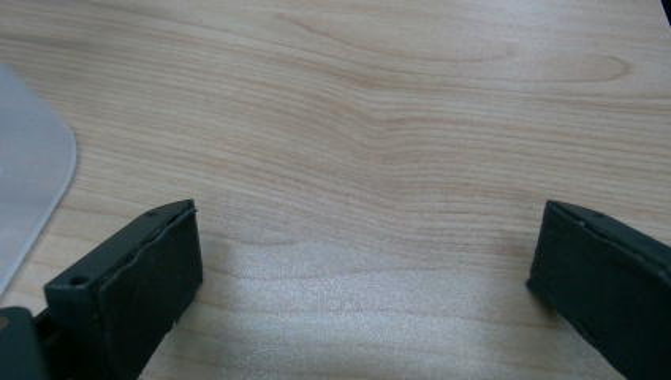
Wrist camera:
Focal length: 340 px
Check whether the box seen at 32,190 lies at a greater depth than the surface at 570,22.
no
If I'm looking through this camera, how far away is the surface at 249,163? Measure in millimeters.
Close to 115 mm.
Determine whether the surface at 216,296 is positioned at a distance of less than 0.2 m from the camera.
yes
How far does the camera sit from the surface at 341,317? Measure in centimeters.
9.2 cm from the camera.
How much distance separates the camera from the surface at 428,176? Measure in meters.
The surface at 428,176 sits about 0.111 m away.
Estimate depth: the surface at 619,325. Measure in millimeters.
About 64 mm.
